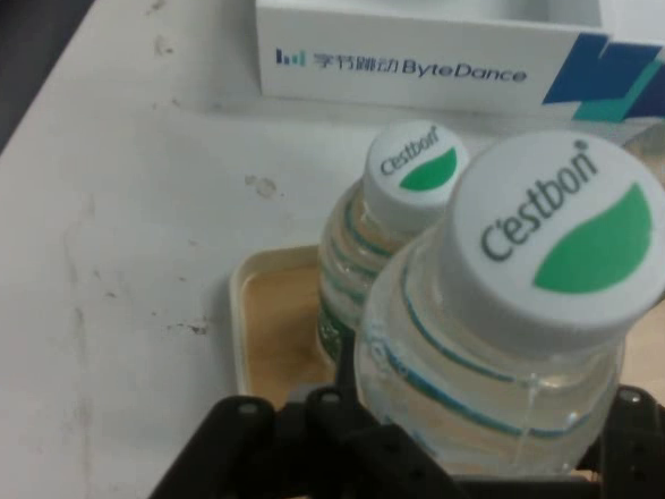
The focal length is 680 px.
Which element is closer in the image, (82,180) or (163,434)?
(163,434)

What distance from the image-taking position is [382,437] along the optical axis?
113 mm

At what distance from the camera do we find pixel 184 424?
14.11 inches

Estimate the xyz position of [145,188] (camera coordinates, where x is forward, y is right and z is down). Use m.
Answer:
(0.414, -0.112, -0.037)

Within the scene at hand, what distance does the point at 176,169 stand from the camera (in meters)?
0.420

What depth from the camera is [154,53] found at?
45.5 cm

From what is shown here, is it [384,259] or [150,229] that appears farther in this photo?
[150,229]

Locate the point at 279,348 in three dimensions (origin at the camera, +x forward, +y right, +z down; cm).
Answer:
(37.4, -2.9, 5.4)

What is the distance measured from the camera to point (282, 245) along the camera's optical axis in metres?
0.402

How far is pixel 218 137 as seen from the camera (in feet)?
1.413

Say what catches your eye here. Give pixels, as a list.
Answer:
- held bottle (517, 313)

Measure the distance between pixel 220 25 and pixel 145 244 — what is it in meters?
0.167

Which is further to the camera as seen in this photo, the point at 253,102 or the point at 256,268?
the point at 253,102

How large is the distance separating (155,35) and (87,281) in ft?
0.584

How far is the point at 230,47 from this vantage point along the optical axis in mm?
460

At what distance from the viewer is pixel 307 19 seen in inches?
15.02

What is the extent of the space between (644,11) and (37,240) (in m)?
0.371

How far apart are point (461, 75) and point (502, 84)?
0.089 ft
